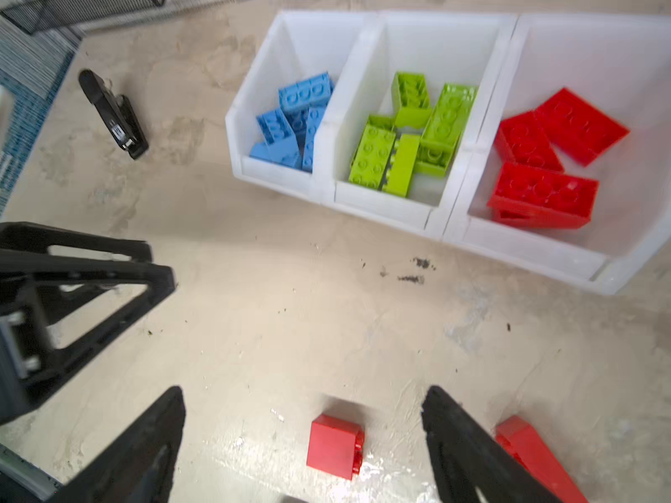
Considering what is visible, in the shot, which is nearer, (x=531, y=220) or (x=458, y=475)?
(x=458, y=475)

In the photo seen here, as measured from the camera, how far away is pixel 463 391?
0.257 m

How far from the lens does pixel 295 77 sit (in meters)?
0.370

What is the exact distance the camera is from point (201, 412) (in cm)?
29.5

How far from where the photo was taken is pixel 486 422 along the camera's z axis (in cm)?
24.8

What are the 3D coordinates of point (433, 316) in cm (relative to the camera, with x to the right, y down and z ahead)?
(8.9, 5.7, 27.7)

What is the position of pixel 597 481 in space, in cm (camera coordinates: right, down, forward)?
(18.7, 15.5, 22.8)

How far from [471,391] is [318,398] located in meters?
0.135

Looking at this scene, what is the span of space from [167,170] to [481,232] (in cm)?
41.6

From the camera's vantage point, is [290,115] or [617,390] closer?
[617,390]

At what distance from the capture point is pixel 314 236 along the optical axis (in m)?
0.322

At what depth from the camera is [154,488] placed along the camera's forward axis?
75mm

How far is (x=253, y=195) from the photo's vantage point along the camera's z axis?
35.4 cm

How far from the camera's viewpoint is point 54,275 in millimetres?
118

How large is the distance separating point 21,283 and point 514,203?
309mm

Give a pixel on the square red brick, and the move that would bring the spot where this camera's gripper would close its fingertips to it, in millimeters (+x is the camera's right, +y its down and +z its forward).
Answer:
(335, 447), offset (11, 101, 142)

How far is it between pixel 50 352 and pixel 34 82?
30.69 inches

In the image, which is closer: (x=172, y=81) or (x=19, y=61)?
(x=172, y=81)
